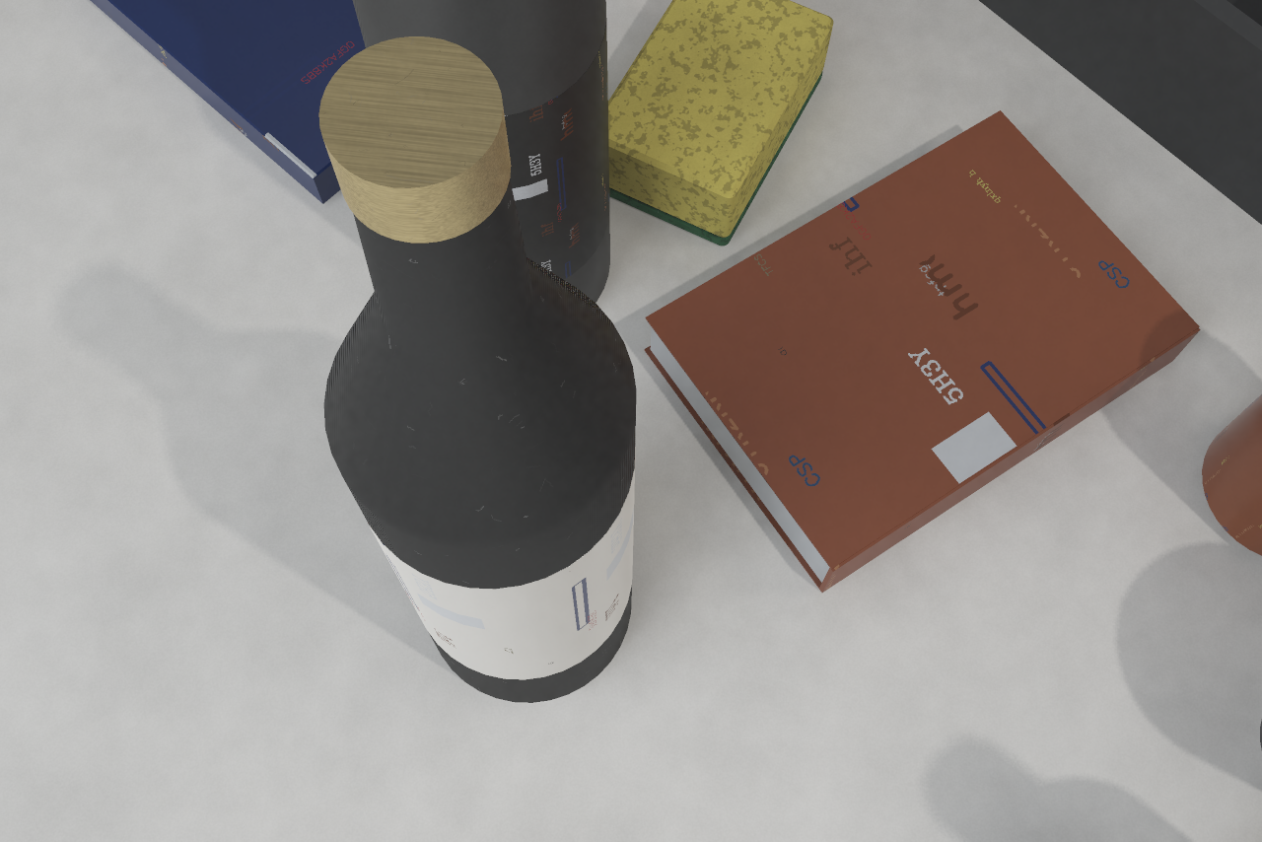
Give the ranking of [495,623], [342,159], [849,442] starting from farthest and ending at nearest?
[849,442] > [495,623] > [342,159]

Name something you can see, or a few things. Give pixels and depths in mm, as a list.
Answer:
- sponge [712, 108]: 533 mm

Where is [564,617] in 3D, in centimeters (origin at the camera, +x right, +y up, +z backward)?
(-1.9, -5.7, -38.4)

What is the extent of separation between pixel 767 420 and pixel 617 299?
0.300 ft

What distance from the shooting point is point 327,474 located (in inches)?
20.18

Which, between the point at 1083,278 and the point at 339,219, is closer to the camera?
the point at 1083,278

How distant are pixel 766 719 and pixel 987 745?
3.12 inches

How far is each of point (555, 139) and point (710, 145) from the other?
12.2 cm

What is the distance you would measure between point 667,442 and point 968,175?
163mm

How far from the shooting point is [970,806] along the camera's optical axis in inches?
18.32

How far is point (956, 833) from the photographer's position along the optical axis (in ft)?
1.515

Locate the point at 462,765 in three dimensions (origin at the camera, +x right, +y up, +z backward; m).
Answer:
(-0.060, -0.122, -0.470)

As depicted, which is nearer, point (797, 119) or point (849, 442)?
point (849, 442)

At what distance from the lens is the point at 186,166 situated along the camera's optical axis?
56.7 cm

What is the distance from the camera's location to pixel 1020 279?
0.515m

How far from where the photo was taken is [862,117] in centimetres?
57.9

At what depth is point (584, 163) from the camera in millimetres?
445

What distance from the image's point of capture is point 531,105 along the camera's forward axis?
0.398 metres
